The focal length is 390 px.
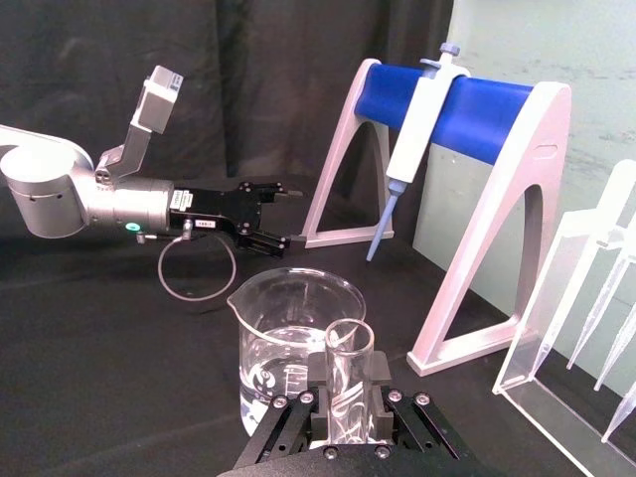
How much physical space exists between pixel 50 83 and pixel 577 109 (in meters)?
0.895

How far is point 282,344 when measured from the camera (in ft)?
0.795

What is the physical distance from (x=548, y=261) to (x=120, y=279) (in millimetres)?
463

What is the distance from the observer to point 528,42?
711 millimetres

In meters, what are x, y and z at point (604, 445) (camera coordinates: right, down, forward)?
(0.239, 0.172, 0.323)

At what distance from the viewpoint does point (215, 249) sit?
56.7cm

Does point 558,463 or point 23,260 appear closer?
point 558,463

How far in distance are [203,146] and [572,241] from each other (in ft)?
2.304

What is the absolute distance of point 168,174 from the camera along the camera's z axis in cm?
81.5

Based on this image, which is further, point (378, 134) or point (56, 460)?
point (378, 134)

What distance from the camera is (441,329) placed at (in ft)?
1.207

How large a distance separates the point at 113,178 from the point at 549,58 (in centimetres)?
72.4

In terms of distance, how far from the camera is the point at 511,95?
1.082 ft

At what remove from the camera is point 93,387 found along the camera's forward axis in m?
0.340

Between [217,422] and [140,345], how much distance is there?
12.5 centimetres

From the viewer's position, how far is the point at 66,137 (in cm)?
71.1

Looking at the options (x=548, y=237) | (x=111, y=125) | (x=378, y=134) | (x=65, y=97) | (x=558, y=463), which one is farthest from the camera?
(x=111, y=125)

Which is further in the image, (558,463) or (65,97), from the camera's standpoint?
(65,97)

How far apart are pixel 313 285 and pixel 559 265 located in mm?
196

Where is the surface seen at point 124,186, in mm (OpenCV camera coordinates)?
(-195, -54, 394)

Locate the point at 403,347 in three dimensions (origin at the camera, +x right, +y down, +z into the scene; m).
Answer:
(0.094, 0.118, 0.426)

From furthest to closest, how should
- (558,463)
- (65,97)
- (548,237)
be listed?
(65,97) → (548,237) → (558,463)

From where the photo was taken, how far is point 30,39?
2.054ft
